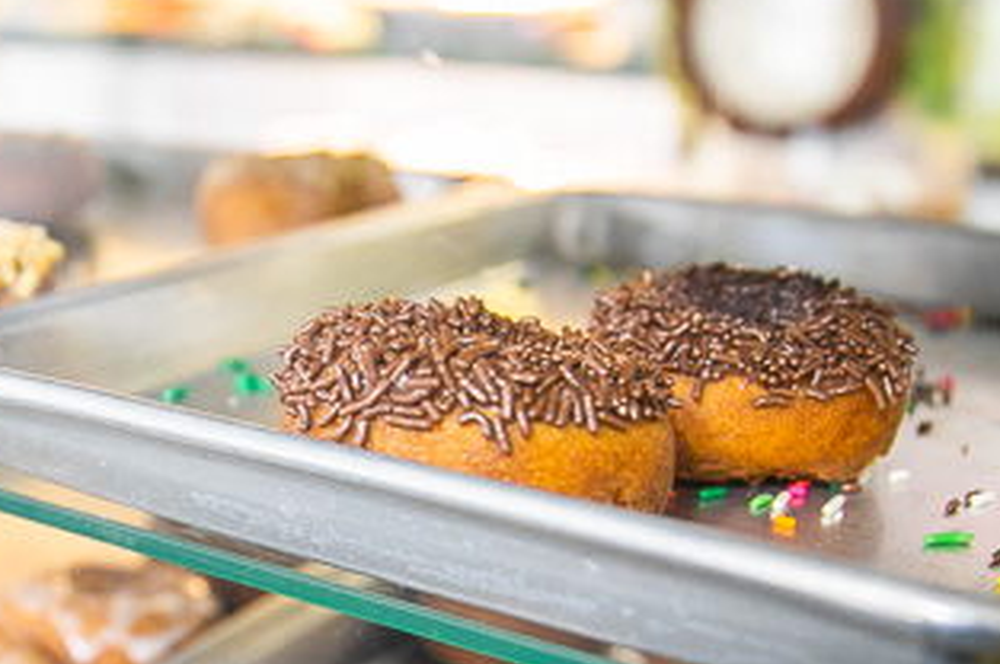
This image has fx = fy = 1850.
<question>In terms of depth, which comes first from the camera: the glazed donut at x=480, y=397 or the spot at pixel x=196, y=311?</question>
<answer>The glazed donut at x=480, y=397, I think.</answer>
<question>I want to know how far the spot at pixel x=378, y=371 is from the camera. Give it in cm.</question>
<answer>43.6 cm from the camera.</answer>
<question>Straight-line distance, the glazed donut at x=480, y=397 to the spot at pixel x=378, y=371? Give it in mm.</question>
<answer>Roughly 26 mm in a straight line.</answer>
